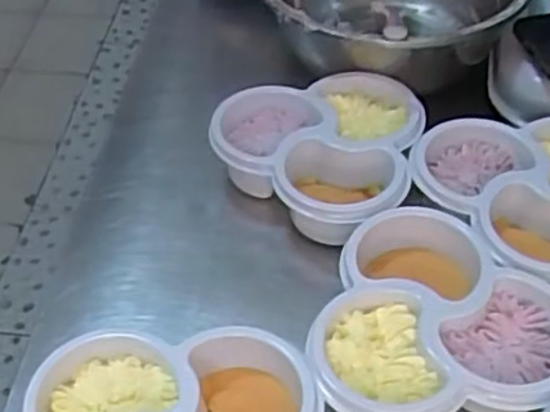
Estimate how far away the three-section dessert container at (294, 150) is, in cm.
53.5
